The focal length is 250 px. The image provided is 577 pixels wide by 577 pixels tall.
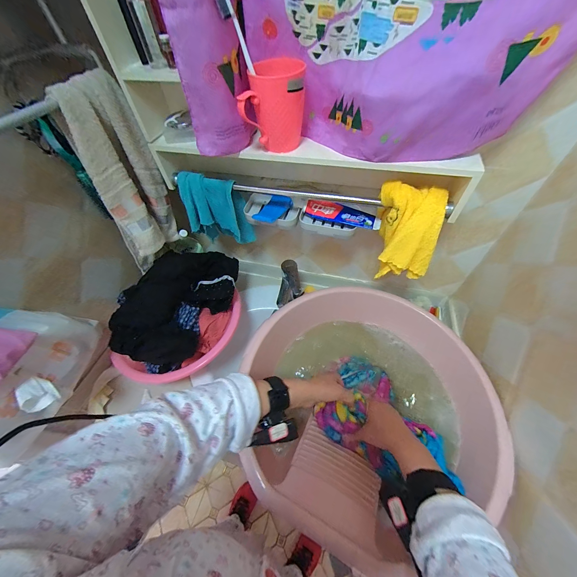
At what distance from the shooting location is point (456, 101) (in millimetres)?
330

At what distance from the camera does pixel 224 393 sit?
33.5 centimetres

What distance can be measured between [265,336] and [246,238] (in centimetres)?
27.4

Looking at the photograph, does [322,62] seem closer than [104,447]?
No

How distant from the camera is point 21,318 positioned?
1.382ft

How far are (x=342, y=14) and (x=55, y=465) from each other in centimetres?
60.4

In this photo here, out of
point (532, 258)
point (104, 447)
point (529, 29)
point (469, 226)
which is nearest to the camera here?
point (104, 447)

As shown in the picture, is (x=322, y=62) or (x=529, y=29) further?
(x=322, y=62)

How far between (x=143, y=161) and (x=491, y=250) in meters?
0.787

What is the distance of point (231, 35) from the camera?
350 millimetres

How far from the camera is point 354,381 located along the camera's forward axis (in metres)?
0.534

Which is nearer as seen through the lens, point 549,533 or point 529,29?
point 529,29

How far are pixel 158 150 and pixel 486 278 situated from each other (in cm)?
76.8

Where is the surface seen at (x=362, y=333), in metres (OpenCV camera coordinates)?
(0.184, 0.111, 0.621)

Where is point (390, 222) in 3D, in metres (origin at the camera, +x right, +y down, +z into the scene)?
(0.191, -0.123, 0.466)

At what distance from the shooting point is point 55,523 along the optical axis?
16.7cm

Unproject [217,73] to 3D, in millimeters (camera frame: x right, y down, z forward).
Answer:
(-100, -306, 355)

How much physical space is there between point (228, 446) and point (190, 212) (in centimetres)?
48.3

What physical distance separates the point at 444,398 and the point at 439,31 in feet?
1.952

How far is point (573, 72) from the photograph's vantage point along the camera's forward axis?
1.133ft

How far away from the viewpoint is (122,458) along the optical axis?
0.224 m

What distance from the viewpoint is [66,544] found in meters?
0.166

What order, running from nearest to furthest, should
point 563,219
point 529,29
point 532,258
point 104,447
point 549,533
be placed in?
point 104,447 < point 529,29 < point 549,533 < point 563,219 < point 532,258
